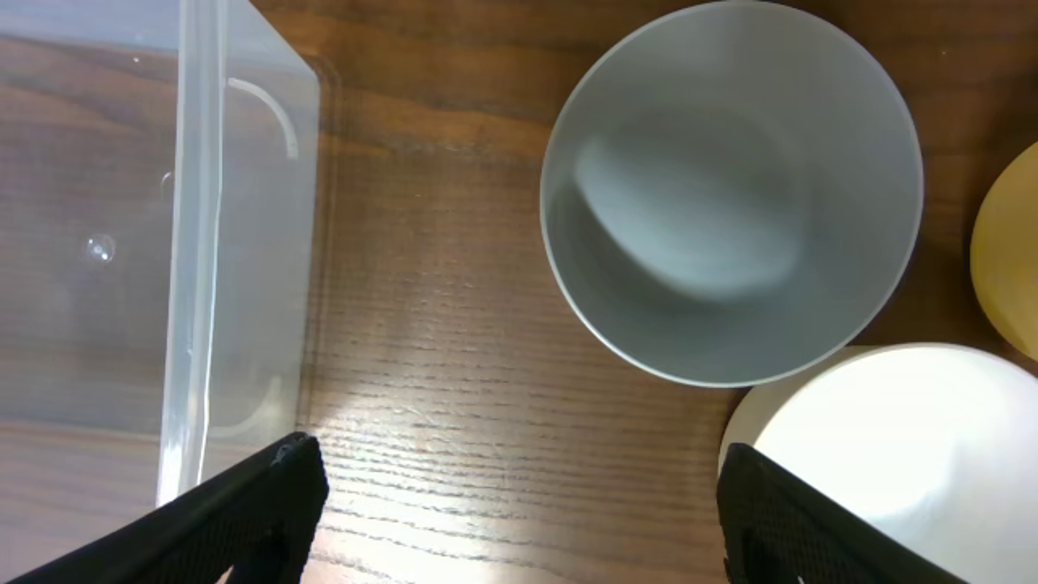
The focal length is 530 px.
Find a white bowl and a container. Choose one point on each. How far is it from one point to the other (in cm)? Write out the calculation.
White bowl: pixel (733, 176), depth ≈ 20.9 cm
Container: pixel (159, 91), depth ≈ 20.8 cm
Difference across the image ≈ 23.2 cm
Depth difference = 20.9 − 20.8 = 0.1 cm
Straight-line distance = √(difference across the image² + depth difference²) = √(23.2² + 0.1²) = 23.2 cm
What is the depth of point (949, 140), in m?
0.21
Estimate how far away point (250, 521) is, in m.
0.07
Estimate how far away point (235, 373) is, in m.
0.22
